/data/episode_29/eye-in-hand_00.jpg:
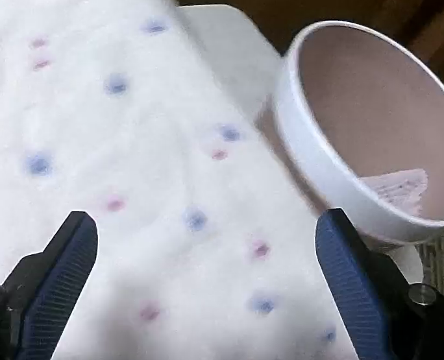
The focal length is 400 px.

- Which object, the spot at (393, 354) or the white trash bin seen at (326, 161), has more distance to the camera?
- The white trash bin seen at (326, 161).
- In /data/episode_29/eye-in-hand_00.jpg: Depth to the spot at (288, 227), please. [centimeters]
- 23.2 centimeters.
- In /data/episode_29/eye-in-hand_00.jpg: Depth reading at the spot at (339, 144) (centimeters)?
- 44.8 centimeters.
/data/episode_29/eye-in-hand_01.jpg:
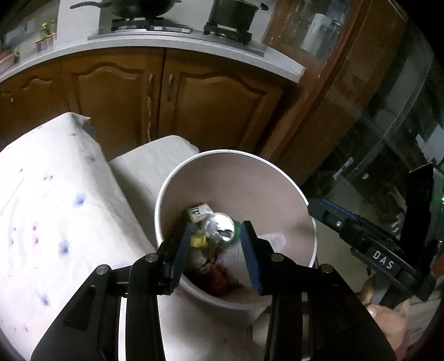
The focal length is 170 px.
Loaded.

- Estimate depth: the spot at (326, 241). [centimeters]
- 103.3 centimeters.
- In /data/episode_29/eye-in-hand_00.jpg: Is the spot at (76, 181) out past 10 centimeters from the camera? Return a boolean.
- True
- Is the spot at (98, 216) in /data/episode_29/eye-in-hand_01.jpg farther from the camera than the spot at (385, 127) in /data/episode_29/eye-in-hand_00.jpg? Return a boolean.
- False
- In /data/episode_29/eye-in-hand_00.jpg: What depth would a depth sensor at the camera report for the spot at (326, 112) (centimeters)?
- 42.5 centimeters.
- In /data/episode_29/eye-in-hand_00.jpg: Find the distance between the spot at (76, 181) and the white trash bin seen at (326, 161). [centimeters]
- 14.8 centimeters.
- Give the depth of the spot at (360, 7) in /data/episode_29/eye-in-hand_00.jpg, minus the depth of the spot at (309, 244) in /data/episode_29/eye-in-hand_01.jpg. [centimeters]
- 56.0 centimeters.
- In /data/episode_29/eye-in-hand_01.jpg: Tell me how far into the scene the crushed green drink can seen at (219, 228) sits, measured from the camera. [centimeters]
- 25.3 centimeters.
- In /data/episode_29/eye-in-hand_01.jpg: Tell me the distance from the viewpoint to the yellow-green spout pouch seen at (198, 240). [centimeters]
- 21.7 centimeters.
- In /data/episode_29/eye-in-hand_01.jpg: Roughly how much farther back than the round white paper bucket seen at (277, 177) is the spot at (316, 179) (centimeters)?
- 66.2 centimeters.
